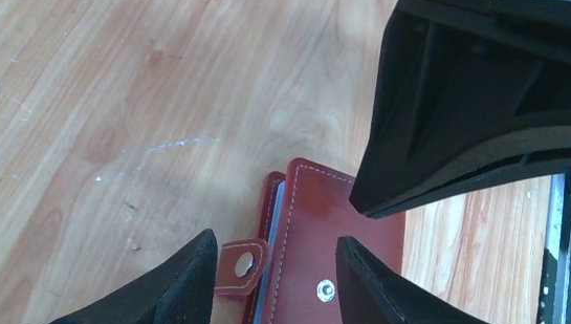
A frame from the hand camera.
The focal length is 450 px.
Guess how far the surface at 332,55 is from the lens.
0.259 metres.

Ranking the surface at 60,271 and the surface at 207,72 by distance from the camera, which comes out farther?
The surface at 207,72.

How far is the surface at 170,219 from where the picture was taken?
0.194 metres.

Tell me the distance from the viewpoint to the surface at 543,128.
0.106 metres.

